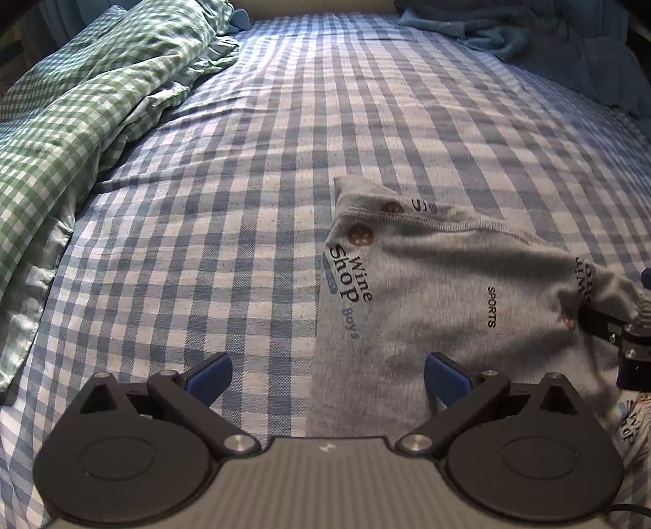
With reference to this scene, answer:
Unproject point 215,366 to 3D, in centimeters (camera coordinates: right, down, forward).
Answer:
(-4.8, 3.6, 11.9)

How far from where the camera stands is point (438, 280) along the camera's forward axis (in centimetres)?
17.0

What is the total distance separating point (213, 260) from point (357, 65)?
405 mm

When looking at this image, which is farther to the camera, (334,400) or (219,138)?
(219,138)

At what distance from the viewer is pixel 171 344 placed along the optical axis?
18.7cm

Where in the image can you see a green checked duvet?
(81, 121)

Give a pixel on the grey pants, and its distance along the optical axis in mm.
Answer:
(447,293), 165 mm

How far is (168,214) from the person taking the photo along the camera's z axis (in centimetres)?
24.9

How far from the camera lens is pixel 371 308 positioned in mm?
165

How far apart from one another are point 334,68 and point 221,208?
0.325 metres

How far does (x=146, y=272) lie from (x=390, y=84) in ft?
1.283

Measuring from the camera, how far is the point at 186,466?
48 millimetres

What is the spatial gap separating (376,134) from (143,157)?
0.918 feet

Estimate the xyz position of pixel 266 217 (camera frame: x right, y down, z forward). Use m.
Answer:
(-0.051, -0.053, 0.238)

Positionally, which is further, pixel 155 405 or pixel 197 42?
pixel 197 42

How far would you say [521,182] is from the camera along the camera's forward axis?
9.98 inches

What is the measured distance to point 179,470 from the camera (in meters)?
0.046

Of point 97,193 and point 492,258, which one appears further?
point 97,193

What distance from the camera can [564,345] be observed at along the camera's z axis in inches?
5.43

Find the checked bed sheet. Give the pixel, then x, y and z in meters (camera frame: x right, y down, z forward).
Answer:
(252,171), at (-0.073, -0.107, 0.269)
